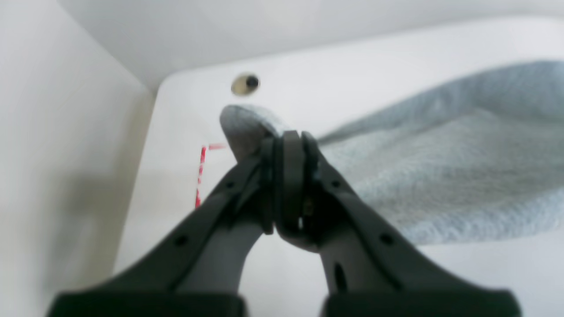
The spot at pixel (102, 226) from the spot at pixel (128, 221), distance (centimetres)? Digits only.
11.6
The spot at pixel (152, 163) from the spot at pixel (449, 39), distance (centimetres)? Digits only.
61.2
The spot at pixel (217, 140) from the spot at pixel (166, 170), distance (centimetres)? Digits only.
11.9
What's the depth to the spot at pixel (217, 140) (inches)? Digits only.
18.5
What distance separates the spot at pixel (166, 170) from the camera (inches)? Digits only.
18.7
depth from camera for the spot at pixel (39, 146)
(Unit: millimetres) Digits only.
413
